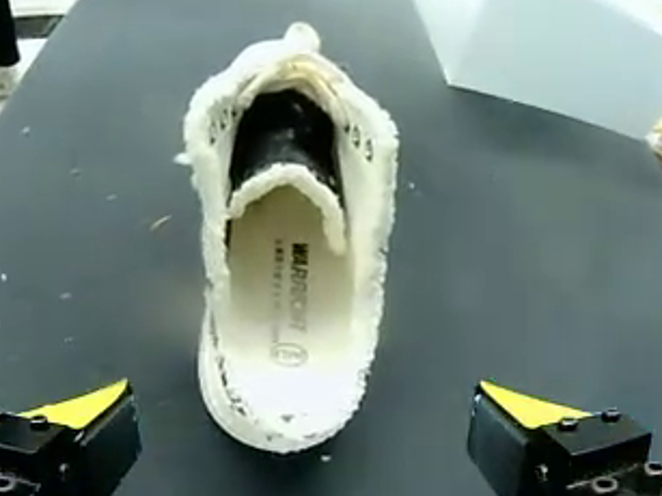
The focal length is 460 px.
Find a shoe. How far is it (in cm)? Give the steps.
Position in the image: (290, 154)
Edges: (202, 232), (387, 245)
Size in pixels = sqrt((387 - 202)^2 + (245 - 232)^2) = 185 px
Physical size: about 7.7 cm
Depth = focal length * physical size / size in pixels = 460 * 7.7 / 185 = 19.1 cm
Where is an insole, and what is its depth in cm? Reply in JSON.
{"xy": [285, 335], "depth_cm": 20.5}
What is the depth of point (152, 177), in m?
0.277
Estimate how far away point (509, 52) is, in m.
0.371
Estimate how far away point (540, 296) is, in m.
0.280
